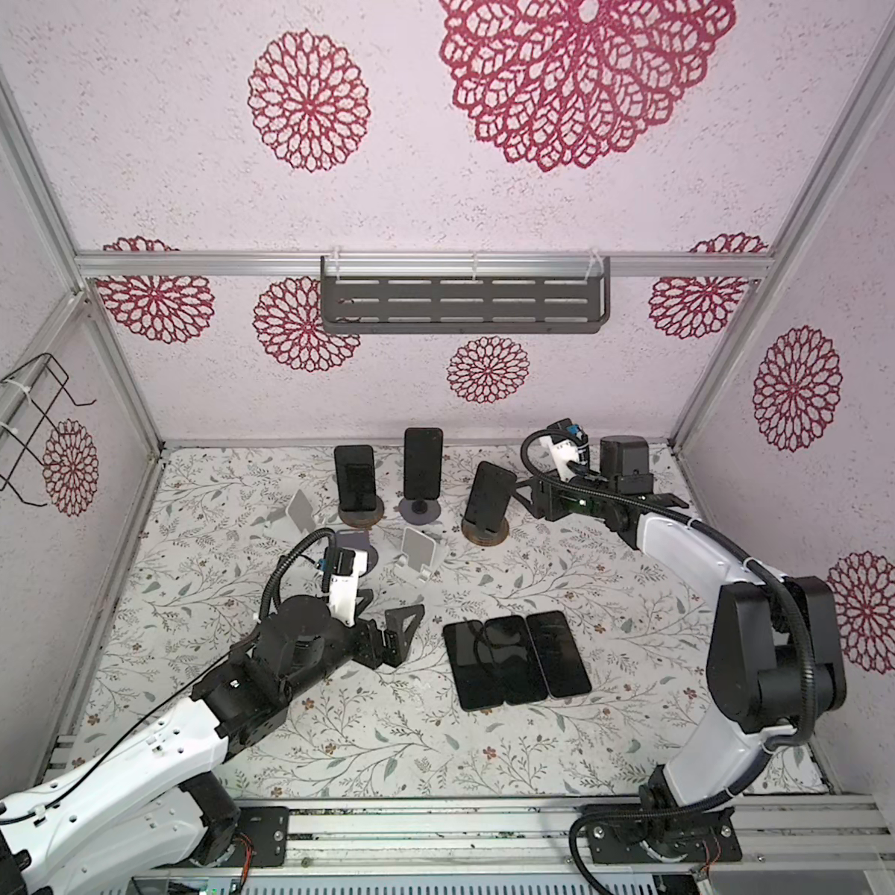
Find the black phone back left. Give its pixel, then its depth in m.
(356, 479), 1.155 m
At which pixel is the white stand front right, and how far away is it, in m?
(415, 561), 0.991 m
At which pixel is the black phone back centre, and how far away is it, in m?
(424, 453), 1.021 m
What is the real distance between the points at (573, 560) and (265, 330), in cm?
73.3
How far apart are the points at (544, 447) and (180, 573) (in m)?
0.683
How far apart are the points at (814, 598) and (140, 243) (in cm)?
105.1
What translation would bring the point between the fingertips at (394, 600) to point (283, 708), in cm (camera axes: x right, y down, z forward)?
-11.7, 7.8, -18.1
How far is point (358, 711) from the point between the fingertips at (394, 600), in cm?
23.1
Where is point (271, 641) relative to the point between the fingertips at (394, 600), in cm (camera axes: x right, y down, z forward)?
-12.4, 0.2, -20.4
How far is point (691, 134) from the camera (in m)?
0.811
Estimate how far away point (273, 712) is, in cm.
57.1
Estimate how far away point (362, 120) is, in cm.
79.9
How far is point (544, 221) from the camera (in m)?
0.913
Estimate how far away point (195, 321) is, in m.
1.046
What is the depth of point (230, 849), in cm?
73.3
